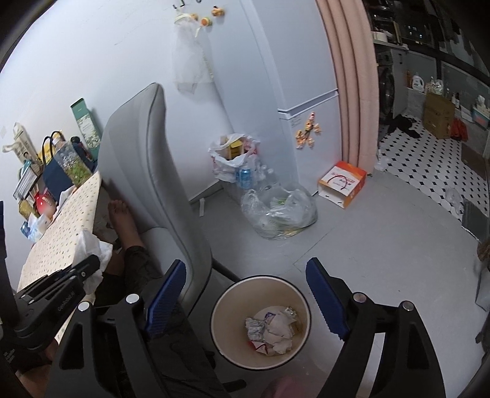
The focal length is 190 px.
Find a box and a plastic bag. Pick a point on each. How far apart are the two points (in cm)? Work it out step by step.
Box: at (342, 183), depth ≈ 96.4 cm
Plastic bag: at (278, 212), depth ≈ 87.8 cm
Difference across the image ≈ 43.4 cm
Depth difference = 96.4 − 87.8 = 8.6 cm
Distance = √(difference across the image² + depth difference²) = √(43.4² + 8.6²) = 44.2 cm
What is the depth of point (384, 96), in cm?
102.0
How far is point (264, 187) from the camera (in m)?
1.032
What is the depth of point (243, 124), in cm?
101.9
